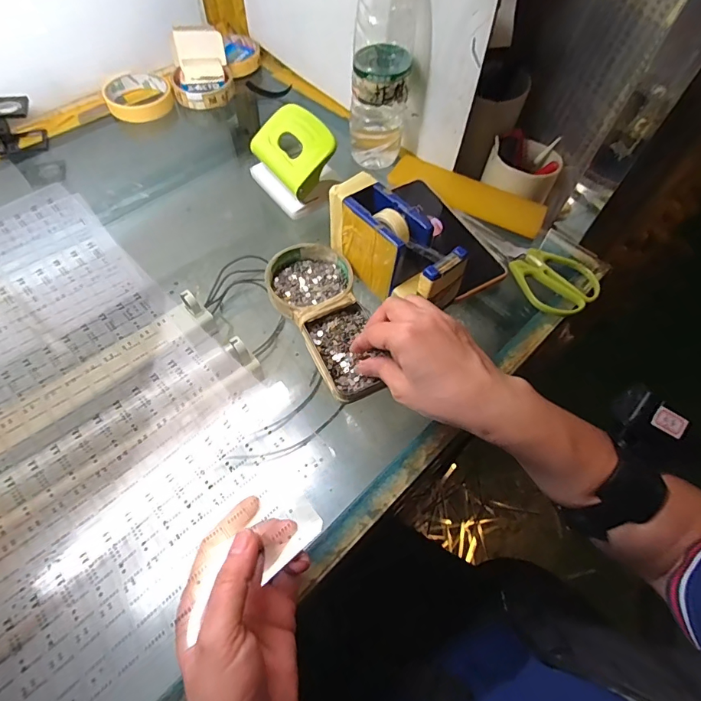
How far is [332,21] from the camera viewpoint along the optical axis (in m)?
0.539

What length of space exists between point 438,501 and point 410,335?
917 mm

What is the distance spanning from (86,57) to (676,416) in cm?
77.0

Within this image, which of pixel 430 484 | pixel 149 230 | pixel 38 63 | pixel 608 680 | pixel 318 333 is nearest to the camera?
pixel 608 680

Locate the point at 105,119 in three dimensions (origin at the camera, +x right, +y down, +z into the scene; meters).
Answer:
(-0.341, -0.321, 0.599)

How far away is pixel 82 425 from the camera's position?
0.352m

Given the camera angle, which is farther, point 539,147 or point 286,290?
point 539,147

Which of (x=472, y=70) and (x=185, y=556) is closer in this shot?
(x=185, y=556)

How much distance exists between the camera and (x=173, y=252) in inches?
26.97

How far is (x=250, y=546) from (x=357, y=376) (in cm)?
16.8

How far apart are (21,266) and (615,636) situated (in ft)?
1.918

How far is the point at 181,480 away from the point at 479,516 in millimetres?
972

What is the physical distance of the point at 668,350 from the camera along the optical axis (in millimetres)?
1709

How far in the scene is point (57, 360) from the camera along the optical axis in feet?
1.257

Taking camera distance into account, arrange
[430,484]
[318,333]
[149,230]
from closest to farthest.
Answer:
[318,333], [149,230], [430,484]

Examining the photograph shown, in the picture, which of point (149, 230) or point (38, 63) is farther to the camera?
point (149, 230)

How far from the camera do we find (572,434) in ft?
0.978

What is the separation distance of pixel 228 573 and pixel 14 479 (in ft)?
0.674

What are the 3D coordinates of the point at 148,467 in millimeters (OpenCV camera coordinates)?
(-152, 88, 324)

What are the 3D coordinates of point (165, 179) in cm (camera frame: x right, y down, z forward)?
(-31.9, -29.6, 74.4)

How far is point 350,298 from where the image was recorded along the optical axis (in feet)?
1.323

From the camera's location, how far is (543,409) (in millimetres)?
294

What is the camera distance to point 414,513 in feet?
3.599
